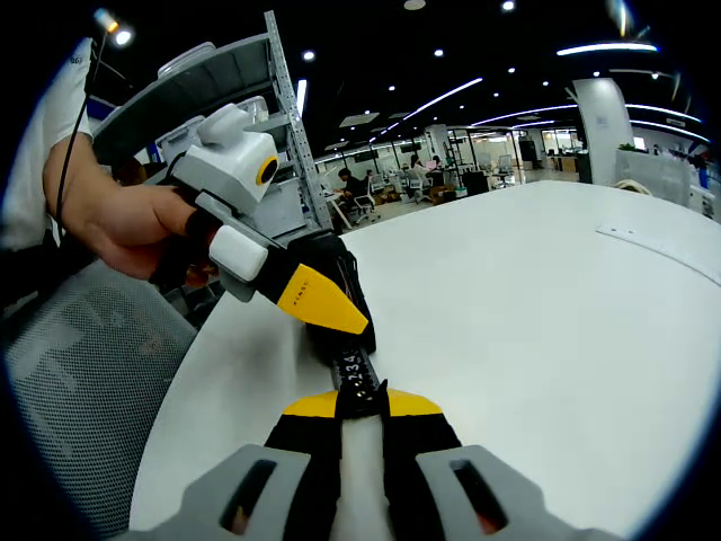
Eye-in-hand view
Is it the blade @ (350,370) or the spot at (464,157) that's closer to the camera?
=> The blade @ (350,370).
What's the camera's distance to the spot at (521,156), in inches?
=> 177.8 in.
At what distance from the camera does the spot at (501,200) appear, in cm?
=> 51.2 cm.
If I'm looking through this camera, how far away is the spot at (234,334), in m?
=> 0.249 m.
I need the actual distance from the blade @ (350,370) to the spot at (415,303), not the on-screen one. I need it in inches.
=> 3.8 in.
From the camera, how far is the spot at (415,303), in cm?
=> 20.8 cm.
